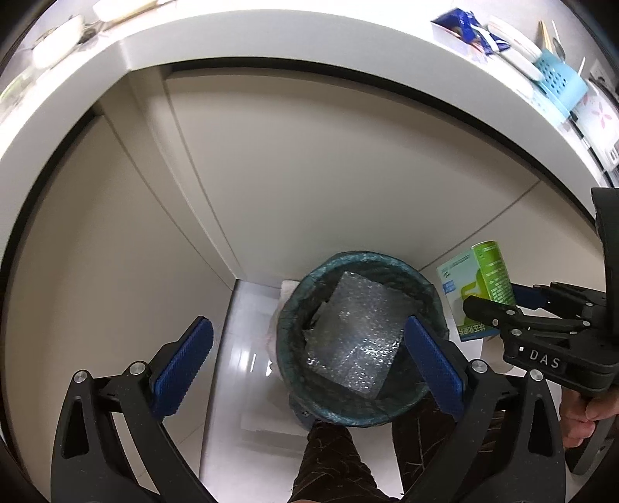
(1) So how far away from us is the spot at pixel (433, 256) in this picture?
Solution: 13.9 inches.
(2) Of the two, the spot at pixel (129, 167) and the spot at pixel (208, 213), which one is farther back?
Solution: The spot at pixel (208, 213).
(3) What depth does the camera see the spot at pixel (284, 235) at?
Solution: 15.1 inches.
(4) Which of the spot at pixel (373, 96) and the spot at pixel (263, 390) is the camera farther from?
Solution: The spot at pixel (263, 390).
